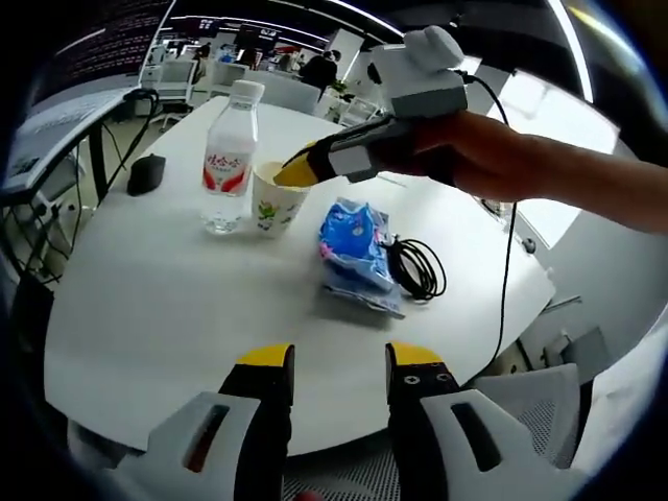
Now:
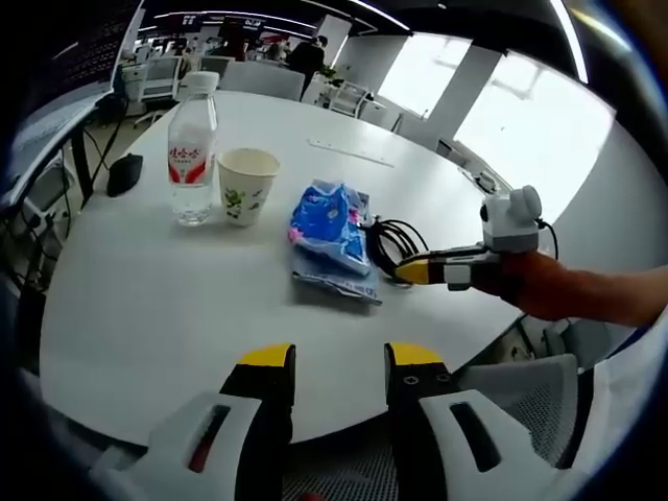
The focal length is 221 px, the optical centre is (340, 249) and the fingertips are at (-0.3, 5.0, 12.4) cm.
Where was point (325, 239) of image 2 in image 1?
[354, 256]
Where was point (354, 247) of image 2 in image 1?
[378, 265]
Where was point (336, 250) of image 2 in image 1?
[365, 267]
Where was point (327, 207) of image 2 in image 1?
[352, 224]
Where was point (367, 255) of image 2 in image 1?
[390, 272]
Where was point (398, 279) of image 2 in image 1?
[416, 295]
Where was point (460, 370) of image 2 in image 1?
[469, 382]
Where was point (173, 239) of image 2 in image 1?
[199, 245]
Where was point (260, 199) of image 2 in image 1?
[293, 214]
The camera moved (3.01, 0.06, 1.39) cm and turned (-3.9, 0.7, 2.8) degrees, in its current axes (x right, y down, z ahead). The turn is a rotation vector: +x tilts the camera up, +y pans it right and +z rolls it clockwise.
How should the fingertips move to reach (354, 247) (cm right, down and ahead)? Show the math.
Same point in image 1: (378, 265)
Lens distortion: small
With the camera's turn undone = (378, 265) rotated by (3.9, -0.7, -2.8) degrees = (376, 248)
Parallax in x = 376 - 354 = 22 px
Pixels from centre = 376 - 340 = 36 px
Depth = (focal length * move right - pixels from centre * move ahead) / parallax = (221 * 3.01 - 36 * 1.39) / 22 = (665.21 - 50.04) / 22 = 615.17 / 22 = 28.0 cm
Right of the camera = (x - centre x) * depth / focal length = (354 - 340) * 28.0 / 221 = 1.8 cm
Down from the camera = (y - centre y) * depth / focal length = (247 - 249) * 28.0 / 221 = -0.3 cm
From the fingertips = (right, down, depth) - fingertips = (1.8, -0.3, 28.0) - (-0.3, 5.0, 12.4) = (2.1, -5.3, 15.6) cm
Is that point where the fingertips would close? no
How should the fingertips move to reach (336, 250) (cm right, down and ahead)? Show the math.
Same point in image 1: (365, 267)
Lens distortion: small
With the camera's turn undone = (365, 267) rotated by (3.9, -0.7, -2.8) degrees = (363, 251)
Parallax in x = 363 - 336 = 27 px
Pixels from centre = 363 - 340 = 23 px
Depth = (focal length * move right - pixels from centre * move ahead) / parallax = (221 * 3.01 - 23 * 1.39) / 27 = (665.21 - 31.97) / 27 = 633.24 / 27 = 23.5 cm
Right of the camera = (x - centre x) * depth / focal length = (336 - 340) * 23.5 / 221 = -0.4 cm
Down from the camera = (y - centre y) * depth / focal length = (250 - 249) * 23.5 / 221 = 0.1 cm
From the fingertips = (right, down, depth) - fingertips = (-0.4, 0.1, 23.5) - (-0.3, 5.0, 12.4) = (-0.1, -4.9, 11.1) cm
Is that point where the fingertips would close? no
